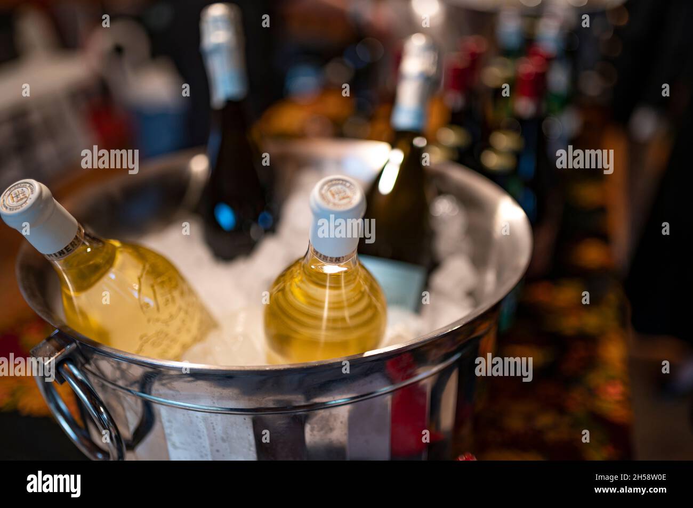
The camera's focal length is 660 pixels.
required jaw opening for the white wine bottle at 327,285 (cm): 7
the white foil bottle cap at 336,216 physical width (cm): 3
sensor-to-white wine bottle at 327,285 distance (cm): 41
the blurred bottle in background at 405,182 or the bucket handle in front: bucket handle
